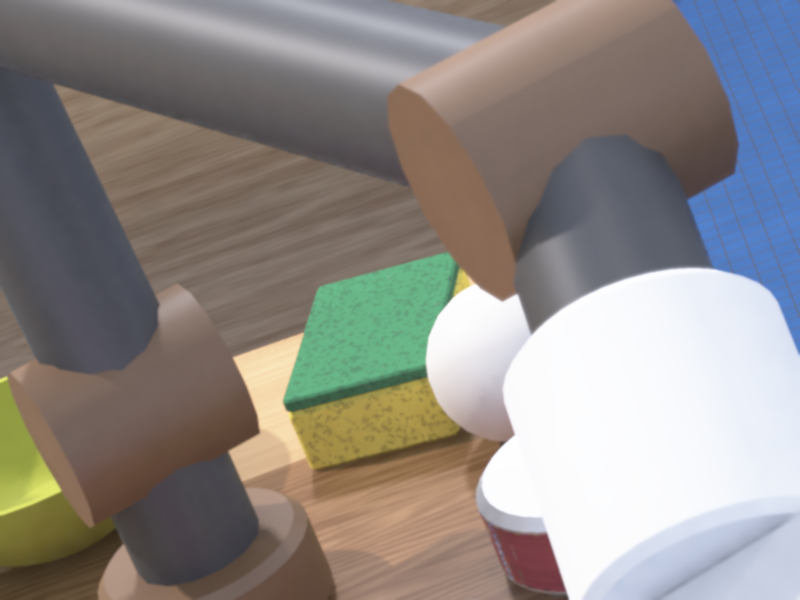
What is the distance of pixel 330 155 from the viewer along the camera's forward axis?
832 millimetres

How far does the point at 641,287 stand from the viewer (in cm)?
71.0

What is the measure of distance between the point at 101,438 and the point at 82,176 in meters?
0.093

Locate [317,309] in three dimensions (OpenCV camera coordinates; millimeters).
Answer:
(-35, 4, 1250)

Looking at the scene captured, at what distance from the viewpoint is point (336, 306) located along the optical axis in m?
1.246

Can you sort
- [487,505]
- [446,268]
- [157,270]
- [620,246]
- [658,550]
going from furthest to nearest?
[157,270] > [446,268] > [487,505] > [620,246] > [658,550]

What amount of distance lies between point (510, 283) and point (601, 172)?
41 mm

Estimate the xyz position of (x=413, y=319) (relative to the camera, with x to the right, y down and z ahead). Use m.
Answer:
(0.006, 0.008, 1.208)

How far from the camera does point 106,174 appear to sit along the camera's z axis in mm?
1468

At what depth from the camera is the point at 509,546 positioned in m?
1.046

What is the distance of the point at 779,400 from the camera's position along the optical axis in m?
0.699

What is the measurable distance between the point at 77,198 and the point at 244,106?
198mm

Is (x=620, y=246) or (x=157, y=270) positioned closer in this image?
(x=620, y=246)

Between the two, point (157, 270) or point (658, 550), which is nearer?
point (658, 550)

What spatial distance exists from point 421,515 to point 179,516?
0.111 m

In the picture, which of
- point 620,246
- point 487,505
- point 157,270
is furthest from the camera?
point 157,270

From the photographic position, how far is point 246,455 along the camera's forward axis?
1235mm

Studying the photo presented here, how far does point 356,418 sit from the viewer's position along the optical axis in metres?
1.183

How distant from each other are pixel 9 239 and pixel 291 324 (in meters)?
0.483

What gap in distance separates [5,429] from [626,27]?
0.579m

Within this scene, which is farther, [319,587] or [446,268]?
[446,268]

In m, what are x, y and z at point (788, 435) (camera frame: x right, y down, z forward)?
(0.092, 0.032, 0.693)

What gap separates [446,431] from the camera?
3.873 feet
